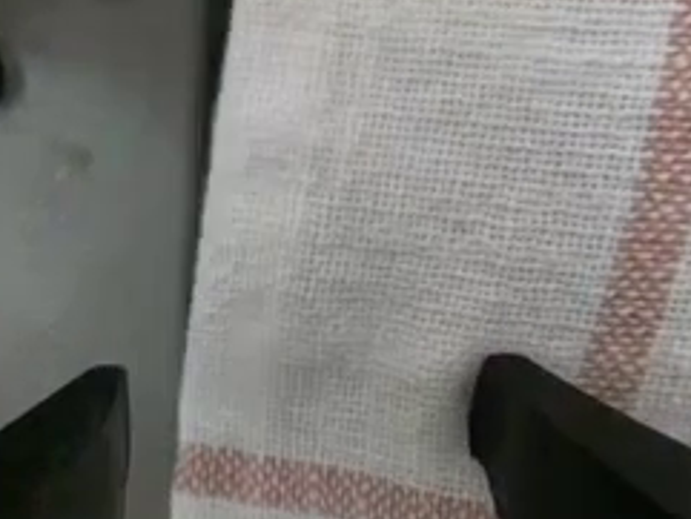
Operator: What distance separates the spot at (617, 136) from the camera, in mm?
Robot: 109
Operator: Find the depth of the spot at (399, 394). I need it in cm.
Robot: 11.9
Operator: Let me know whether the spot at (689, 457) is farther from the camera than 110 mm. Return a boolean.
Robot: False
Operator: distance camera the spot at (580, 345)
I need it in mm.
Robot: 113
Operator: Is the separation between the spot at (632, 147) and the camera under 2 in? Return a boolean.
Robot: False
